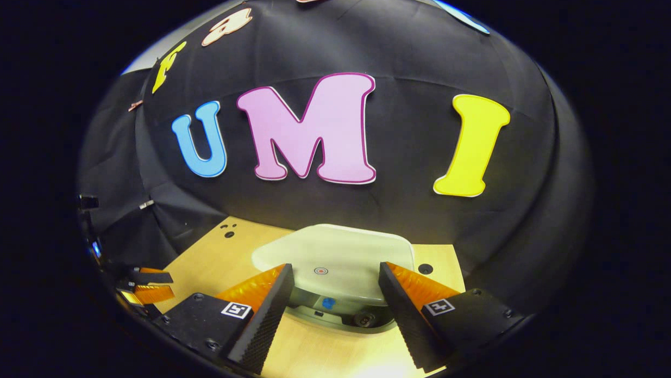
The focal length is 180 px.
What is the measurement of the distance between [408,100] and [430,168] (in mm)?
177

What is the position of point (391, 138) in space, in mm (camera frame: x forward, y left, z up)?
(343, -118, 121)

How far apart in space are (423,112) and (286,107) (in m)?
0.298

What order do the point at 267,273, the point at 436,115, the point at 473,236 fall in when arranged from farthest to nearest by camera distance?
the point at 473,236
the point at 436,115
the point at 267,273

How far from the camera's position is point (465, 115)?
0.859ft

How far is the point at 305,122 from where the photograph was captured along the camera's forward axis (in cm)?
36.7

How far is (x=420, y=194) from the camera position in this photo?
0.405 metres

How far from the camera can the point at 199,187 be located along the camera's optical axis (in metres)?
0.643

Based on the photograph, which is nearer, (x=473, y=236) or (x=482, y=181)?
(x=482, y=181)

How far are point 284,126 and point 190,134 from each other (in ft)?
1.358

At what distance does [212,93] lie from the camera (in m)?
0.359

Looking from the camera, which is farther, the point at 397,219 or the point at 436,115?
the point at 397,219

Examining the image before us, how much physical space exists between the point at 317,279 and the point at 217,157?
558 mm

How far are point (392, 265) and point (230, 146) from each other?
546 millimetres

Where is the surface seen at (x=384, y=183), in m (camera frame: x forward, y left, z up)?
(0.412, -0.118, 0.015)

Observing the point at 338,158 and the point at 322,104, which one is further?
the point at 338,158

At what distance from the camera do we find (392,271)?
0.407ft

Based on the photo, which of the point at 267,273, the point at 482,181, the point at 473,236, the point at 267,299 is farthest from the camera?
the point at 473,236

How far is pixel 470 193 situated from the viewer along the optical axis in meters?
0.357

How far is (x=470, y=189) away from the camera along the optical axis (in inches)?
13.88

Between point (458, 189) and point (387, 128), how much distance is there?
24.8cm

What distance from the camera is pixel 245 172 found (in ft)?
1.679

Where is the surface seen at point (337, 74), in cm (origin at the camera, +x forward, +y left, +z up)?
(29.2, -0.4, 26.8)
